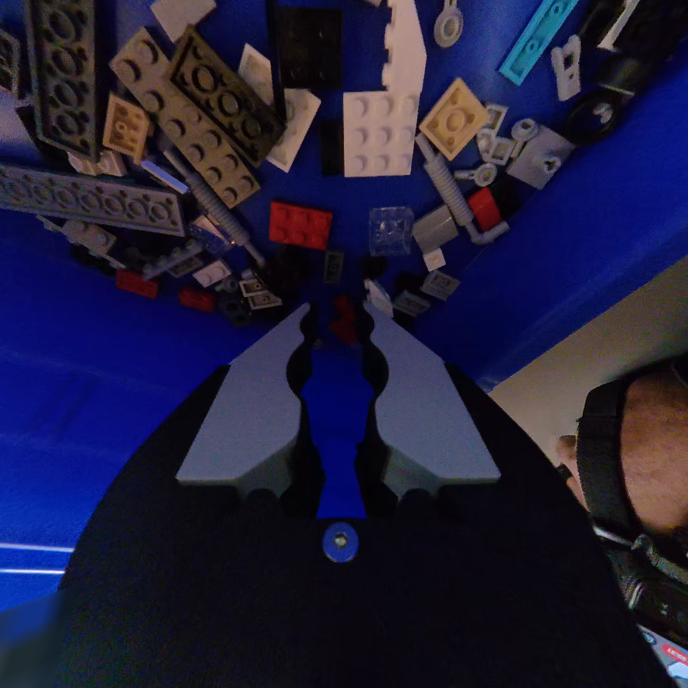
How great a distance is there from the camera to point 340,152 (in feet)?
0.343

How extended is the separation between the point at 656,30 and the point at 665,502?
0.198 metres

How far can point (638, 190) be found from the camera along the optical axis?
0.088m

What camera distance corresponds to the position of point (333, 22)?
76 millimetres

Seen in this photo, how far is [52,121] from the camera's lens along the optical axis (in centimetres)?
9.2

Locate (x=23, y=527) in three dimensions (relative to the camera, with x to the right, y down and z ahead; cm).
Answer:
(-8.8, 5.0, 8.3)

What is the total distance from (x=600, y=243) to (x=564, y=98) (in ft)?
0.153

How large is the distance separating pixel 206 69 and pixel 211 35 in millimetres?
12

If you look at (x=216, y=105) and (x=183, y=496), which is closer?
(x=183, y=496)

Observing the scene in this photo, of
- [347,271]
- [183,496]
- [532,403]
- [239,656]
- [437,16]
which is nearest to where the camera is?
[239,656]

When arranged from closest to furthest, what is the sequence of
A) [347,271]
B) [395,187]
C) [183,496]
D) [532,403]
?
[183,496] → [395,187] → [347,271] → [532,403]

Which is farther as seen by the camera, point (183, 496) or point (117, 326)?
point (117, 326)

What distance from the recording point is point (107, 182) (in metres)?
0.102

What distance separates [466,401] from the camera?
0.083 meters

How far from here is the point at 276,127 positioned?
9.0 cm

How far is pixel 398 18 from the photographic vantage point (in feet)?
0.256

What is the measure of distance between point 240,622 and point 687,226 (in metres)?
0.130

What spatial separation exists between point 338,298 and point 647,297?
164 millimetres

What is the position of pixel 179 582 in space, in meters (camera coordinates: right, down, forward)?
(-0.025, 0.036, 0.046)

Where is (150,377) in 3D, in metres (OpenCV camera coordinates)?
(-0.079, 0.013, 0.122)

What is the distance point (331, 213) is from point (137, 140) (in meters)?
0.068

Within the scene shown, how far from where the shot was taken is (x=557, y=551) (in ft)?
0.177

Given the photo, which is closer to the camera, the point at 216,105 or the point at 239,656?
the point at 239,656
